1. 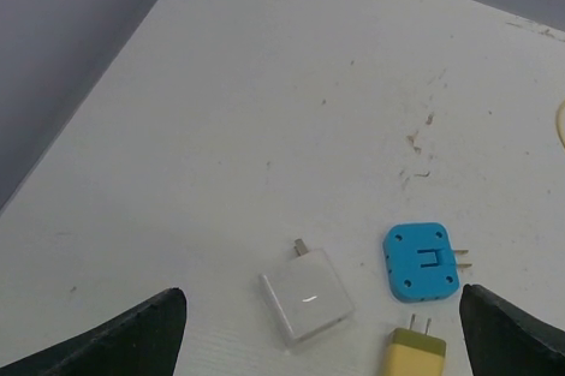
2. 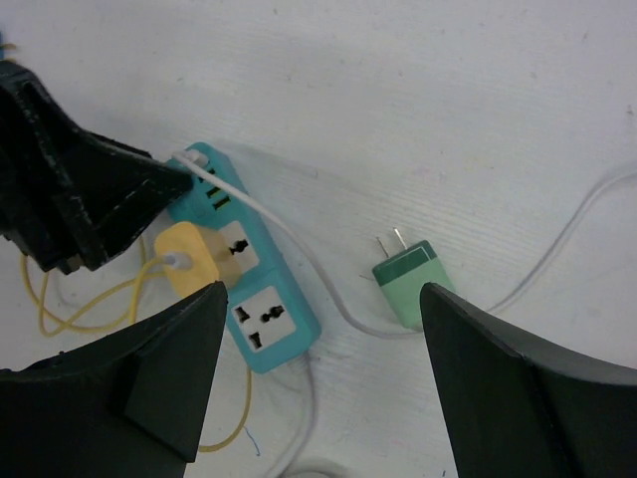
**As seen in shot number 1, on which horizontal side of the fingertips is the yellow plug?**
right

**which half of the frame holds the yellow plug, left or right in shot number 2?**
left

